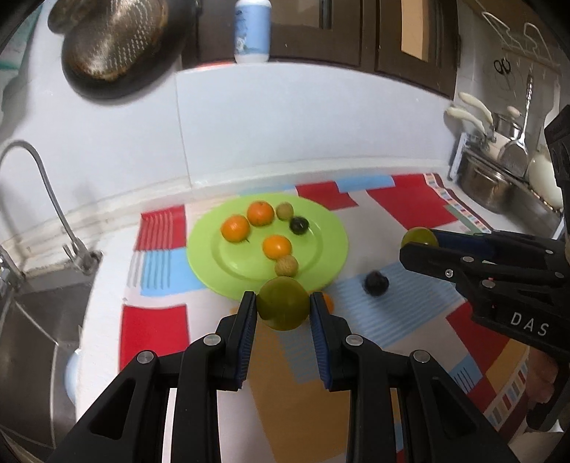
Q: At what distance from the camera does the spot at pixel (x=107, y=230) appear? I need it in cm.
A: about 33.3cm
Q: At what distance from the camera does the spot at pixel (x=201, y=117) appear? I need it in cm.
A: about 30.6cm
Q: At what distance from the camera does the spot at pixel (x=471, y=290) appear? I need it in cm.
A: about 7.8cm
